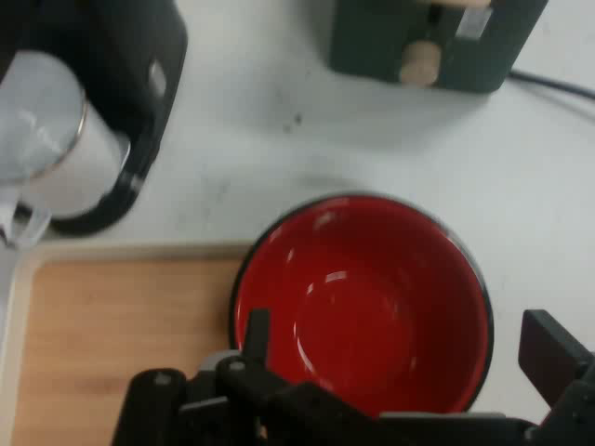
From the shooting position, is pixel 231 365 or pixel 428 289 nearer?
pixel 231 365

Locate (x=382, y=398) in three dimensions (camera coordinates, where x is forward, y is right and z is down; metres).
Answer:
(0.353, 0.053, 0.110)

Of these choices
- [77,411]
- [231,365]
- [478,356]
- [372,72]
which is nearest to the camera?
[231,365]

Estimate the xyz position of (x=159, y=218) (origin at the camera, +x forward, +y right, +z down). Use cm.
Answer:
(41.9, -10.3, -0.3)

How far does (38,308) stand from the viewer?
0.400 m

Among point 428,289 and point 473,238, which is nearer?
point 428,289

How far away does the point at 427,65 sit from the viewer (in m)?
0.381

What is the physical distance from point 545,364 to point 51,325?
339 mm

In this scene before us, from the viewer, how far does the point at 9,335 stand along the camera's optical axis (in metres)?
0.388

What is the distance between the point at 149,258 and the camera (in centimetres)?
41.2

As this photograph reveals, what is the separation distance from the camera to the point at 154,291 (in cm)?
40.2

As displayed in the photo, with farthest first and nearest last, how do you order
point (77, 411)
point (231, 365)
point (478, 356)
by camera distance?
point (77, 411)
point (478, 356)
point (231, 365)

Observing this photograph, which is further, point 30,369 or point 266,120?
point 266,120

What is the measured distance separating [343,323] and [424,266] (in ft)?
0.213

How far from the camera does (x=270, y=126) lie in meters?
0.442

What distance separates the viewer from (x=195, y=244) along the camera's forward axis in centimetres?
40.9

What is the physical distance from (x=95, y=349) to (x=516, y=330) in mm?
290

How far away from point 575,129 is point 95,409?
0.403 metres

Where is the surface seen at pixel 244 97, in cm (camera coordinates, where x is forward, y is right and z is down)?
(45.1, -4.3, -10.0)

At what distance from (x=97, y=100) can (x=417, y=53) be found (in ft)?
0.726

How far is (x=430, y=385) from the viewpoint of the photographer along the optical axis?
1.127 ft

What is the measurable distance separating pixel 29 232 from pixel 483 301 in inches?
11.83

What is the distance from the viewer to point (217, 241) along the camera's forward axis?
411 mm
